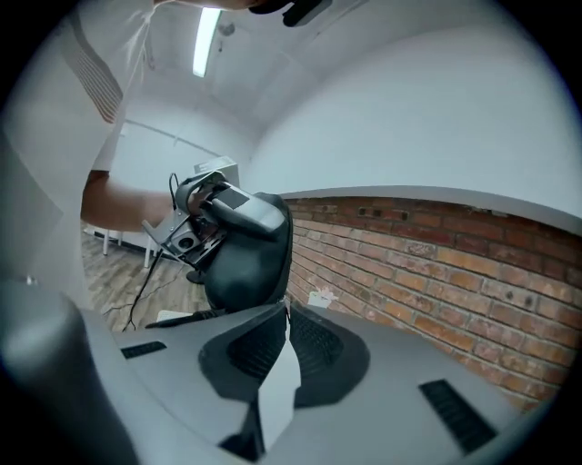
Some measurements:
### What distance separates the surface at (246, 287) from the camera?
10.0cm.

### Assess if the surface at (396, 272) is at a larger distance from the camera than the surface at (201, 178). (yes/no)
Yes.

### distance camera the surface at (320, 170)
71.9cm.

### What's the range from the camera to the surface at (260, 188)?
143.2cm.

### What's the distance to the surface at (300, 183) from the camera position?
83.6cm.

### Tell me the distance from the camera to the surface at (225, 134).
211.7cm.

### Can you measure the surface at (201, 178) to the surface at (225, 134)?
291.7cm.

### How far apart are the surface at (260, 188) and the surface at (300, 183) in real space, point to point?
73.4cm.

